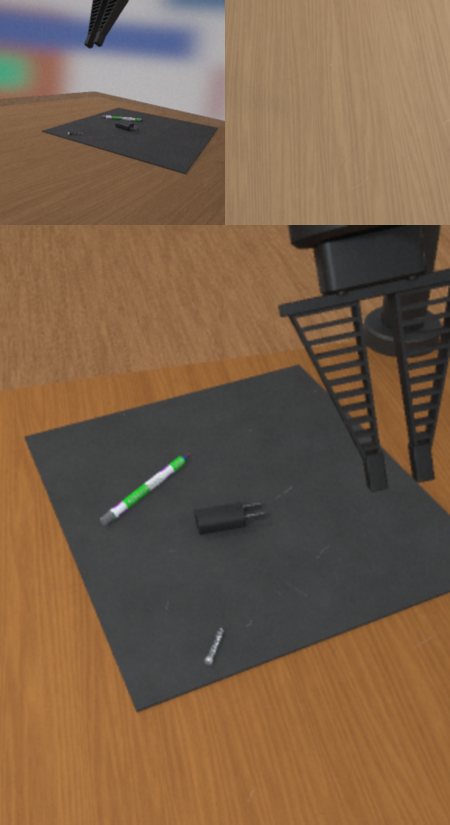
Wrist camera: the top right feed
Question: closest to cam between the surface at [310, 12] and the surface at [305, 145]?
Answer: surface at [305, 145]

Question: Estimate the camera's range to the surface at [256, 39]. I need it in cm. A rough figure will do.
Answer: 44

Question: Find the depth of the surface at [364, 34]. I need it in cm. A rough figure will do.
Answer: 40

Question: Is the surface at [419, 212] or the surface at [256, 199] the nearer one?
Answer: surface at [419, 212]

Question: Tell me the distance between the camera and the surface at [359, 216]. I need it in cm. A rough figure will do.
Answer: 33

